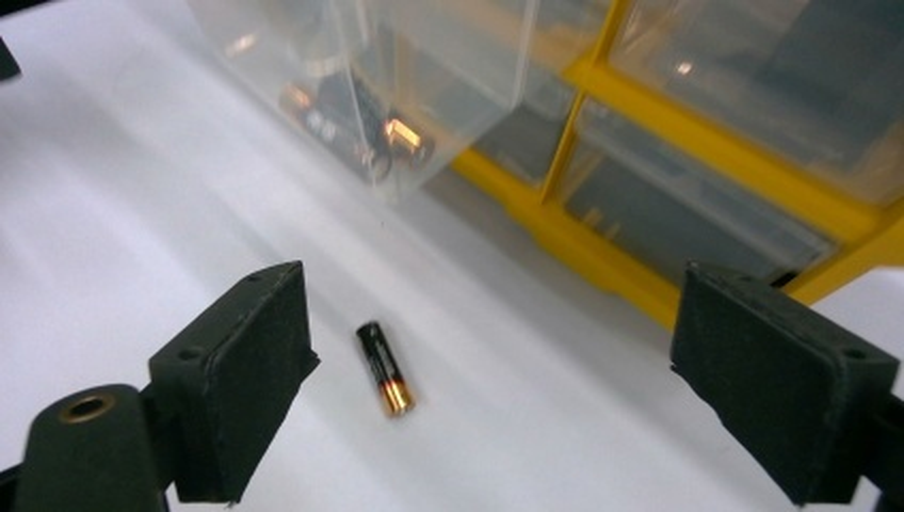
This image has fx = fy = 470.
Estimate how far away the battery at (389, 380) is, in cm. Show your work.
True size ≈ 5.0 cm
Edge pixels: (364, 324), (403, 412)
Size in pixels = √((403 - 364)² + (412 - 324)²) = 96 px
Depth = focal length × true size / size in pixels = 470 × 5.0 / 96 = 24.5 cm
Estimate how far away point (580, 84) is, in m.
0.204
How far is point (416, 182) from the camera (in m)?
0.169
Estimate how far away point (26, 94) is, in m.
0.339
